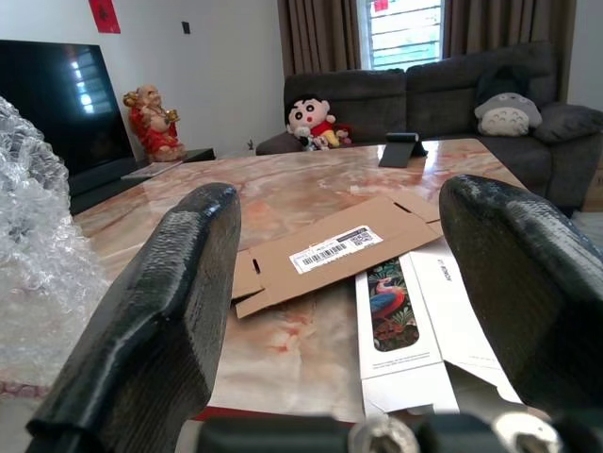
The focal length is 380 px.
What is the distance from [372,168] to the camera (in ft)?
2.663

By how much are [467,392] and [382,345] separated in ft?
0.209

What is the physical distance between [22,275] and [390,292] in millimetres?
265

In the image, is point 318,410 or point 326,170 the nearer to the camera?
point 318,410

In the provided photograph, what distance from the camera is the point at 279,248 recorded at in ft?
1.499

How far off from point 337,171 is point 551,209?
2.518ft

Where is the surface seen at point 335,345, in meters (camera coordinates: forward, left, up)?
(0.319, -0.030, -0.103)

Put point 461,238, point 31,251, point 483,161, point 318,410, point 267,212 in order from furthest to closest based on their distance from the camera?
1. point 483,161
2. point 267,212
3. point 318,410
4. point 31,251
5. point 461,238

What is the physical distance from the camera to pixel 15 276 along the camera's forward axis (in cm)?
17.4

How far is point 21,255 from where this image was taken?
0.177 meters

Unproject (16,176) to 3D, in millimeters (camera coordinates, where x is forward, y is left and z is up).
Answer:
(181, 135, 22)

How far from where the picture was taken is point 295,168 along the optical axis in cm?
91.1

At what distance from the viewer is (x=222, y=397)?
281 millimetres

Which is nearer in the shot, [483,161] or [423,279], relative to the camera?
[423,279]

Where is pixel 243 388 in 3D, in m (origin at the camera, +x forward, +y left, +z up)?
(0.288, 0.042, -0.126)

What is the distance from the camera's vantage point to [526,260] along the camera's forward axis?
0.063 m

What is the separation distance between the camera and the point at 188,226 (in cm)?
6.9

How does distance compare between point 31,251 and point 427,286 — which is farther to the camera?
point 427,286

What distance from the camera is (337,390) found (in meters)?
0.274

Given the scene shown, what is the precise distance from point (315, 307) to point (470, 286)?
29.6 centimetres

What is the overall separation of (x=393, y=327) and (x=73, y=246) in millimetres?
226

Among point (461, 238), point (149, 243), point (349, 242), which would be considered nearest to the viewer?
point (149, 243)

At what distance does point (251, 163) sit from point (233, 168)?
5.0 centimetres
